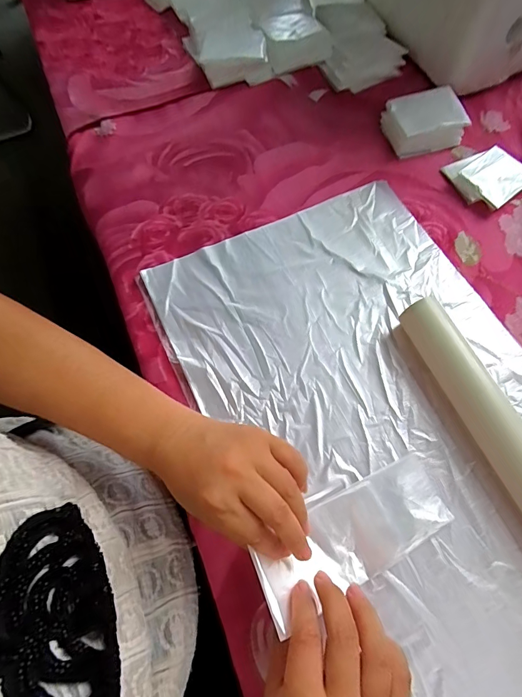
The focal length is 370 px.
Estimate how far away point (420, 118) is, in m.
0.44
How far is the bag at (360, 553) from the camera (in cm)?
27.2
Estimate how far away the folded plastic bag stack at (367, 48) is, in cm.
51.7
